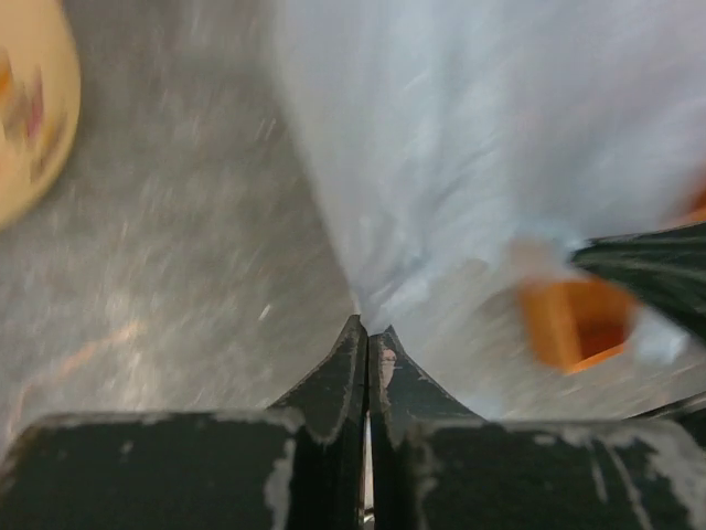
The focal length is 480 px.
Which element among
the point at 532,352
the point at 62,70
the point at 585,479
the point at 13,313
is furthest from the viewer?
the point at 532,352

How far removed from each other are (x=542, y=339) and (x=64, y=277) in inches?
13.87

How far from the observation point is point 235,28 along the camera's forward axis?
346 mm

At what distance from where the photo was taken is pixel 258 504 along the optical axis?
0.030 m

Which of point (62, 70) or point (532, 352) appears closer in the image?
point (62, 70)

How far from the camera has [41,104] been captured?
229 millimetres

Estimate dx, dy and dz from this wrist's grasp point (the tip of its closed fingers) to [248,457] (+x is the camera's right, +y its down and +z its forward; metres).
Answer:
(-0.012, -0.006, -0.118)

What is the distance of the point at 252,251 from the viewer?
0.343 m

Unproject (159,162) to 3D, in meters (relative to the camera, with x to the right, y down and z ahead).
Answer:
(-0.131, -0.069, 0.328)

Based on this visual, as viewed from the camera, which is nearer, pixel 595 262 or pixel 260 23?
pixel 595 262

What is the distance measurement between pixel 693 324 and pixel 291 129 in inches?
10.96

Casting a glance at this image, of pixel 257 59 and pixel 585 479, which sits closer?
pixel 585 479

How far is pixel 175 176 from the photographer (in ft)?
1.085

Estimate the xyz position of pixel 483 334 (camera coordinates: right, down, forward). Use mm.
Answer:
(109, 57, 392)

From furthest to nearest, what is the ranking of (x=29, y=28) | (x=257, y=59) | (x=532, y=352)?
(x=532, y=352), (x=257, y=59), (x=29, y=28)

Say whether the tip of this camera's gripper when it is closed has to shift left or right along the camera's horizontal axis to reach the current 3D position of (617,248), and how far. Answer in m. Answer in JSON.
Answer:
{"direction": "right", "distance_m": 0.113}

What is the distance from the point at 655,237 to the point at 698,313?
4.2cm

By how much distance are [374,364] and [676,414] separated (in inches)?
18.98

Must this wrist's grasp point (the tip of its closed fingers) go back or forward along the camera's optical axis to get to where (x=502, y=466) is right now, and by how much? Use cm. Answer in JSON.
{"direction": "back", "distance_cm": 11.9}

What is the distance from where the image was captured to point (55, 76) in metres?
0.241

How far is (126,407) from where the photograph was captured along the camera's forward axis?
0.316 meters

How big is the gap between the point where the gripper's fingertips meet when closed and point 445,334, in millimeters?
246

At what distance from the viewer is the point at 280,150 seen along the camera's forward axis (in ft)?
1.152

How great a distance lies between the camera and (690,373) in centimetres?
45.6

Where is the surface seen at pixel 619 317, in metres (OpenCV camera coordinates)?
(0.237, 0.047, 0.411)

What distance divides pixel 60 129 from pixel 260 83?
138mm

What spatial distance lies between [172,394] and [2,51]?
21.9 centimetres
